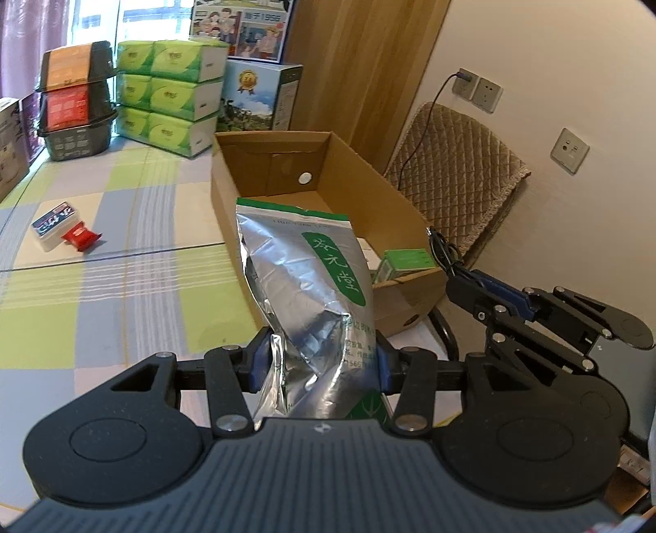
Say the depth of pixel 492,110.
a: 0.690 meters
b: 0.313 meters
Answer:
a
Say the depth of pixel 113,179.
a: 0.345 meters
b: 0.484 meters
Answer:
b
Say the depth of pixel 283,161.
a: 0.349 meters
b: 0.513 meters
Answer:
b
